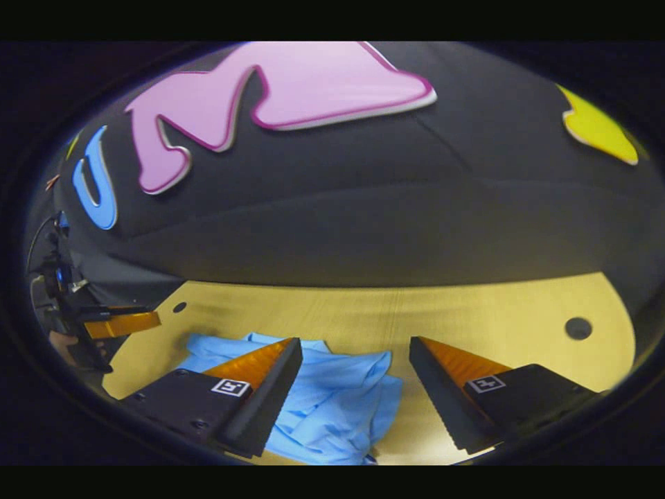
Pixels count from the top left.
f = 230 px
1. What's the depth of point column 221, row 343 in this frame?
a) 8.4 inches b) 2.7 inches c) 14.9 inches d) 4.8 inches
c) 14.9 inches
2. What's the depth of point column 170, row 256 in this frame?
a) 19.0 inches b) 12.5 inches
a) 19.0 inches
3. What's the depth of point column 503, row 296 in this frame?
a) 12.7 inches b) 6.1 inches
a) 12.7 inches
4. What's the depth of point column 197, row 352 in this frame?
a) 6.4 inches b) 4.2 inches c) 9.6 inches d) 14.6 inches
d) 14.6 inches
